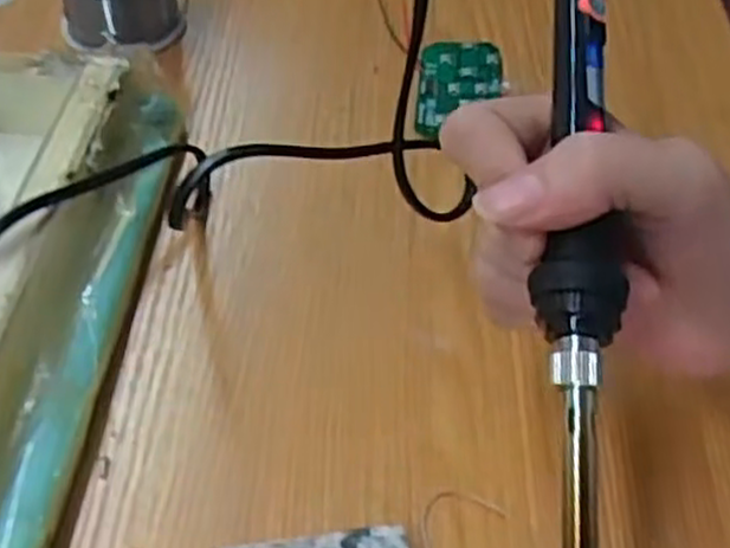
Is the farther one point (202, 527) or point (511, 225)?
point (202, 527)

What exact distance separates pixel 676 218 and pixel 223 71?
0.265 metres

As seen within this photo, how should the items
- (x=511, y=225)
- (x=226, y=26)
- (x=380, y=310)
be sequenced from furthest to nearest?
(x=226, y=26) → (x=380, y=310) → (x=511, y=225)

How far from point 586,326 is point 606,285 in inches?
0.43

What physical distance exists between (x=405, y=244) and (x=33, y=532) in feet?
0.547

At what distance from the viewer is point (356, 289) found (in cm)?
34.1

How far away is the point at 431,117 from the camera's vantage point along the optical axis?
15.82 inches

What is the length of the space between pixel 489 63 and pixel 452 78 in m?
0.020

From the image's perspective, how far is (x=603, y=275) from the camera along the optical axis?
0.716 feet

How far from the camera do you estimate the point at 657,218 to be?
0.742ft

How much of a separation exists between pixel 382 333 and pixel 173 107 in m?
0.140

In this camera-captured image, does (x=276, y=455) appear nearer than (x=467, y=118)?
No

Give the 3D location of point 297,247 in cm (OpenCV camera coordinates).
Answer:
(-2.7, -1.0, 35.0)

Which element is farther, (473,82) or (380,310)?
(473,82)

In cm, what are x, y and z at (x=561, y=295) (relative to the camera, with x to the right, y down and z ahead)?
(4.6, 0.5, 21.8)

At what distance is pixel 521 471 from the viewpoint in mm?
292

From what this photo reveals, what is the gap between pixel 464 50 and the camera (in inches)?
16.89

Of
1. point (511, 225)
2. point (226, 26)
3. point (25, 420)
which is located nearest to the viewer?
point (511, 225)

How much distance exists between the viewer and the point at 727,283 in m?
0.243

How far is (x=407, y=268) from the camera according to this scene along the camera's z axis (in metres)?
0.344

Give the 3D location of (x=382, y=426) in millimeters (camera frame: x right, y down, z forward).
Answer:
(5, 50, 305)

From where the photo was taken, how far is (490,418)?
0.305m

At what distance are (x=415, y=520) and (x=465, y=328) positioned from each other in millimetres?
75
